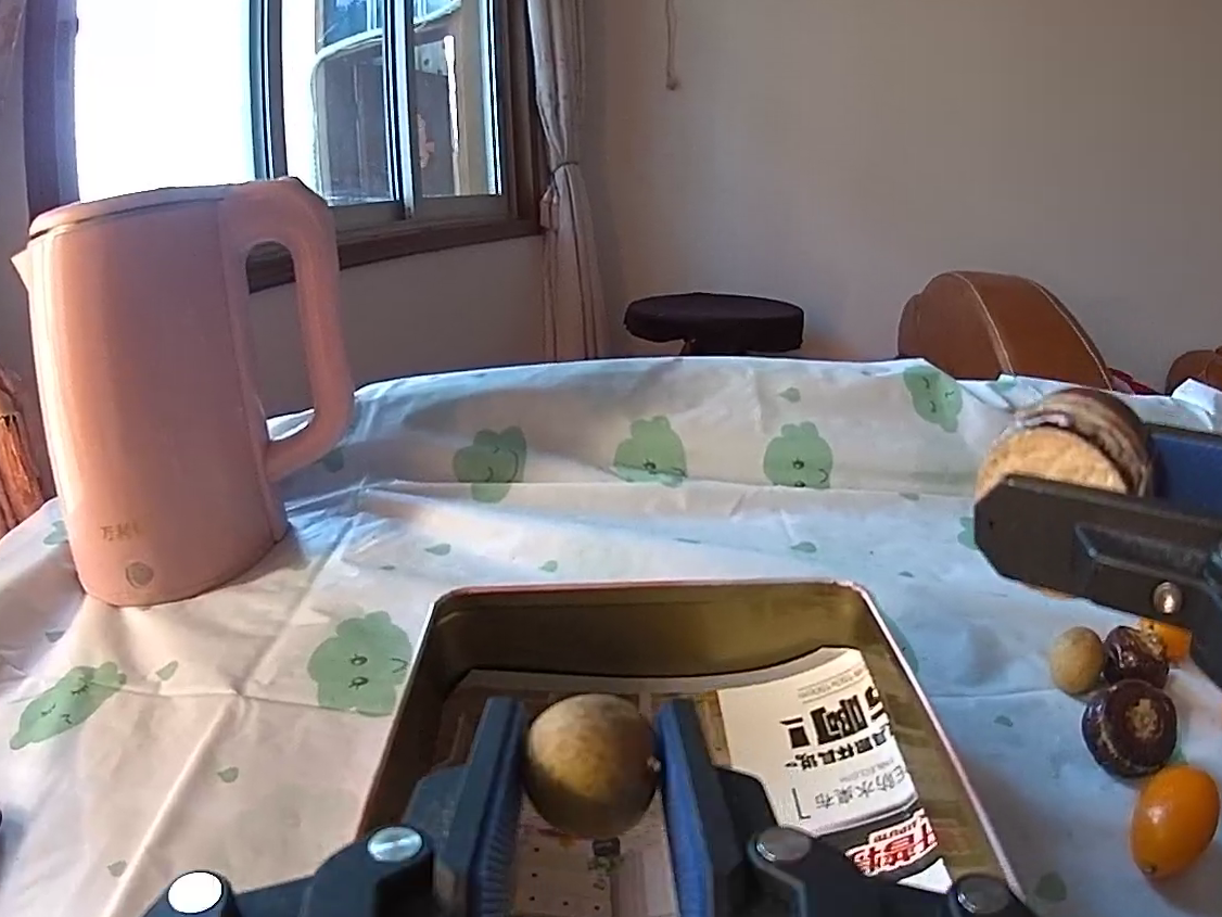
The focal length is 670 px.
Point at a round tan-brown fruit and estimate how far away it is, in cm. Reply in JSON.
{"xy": [587, 751], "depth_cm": 10.1}
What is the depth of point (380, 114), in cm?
147.6
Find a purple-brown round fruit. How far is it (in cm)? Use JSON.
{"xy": [1130, 717], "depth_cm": 17.6}
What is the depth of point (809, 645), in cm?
23.5
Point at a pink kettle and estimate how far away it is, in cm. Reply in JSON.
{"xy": [165, 458], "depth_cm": 28.5}
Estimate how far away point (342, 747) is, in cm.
21.9
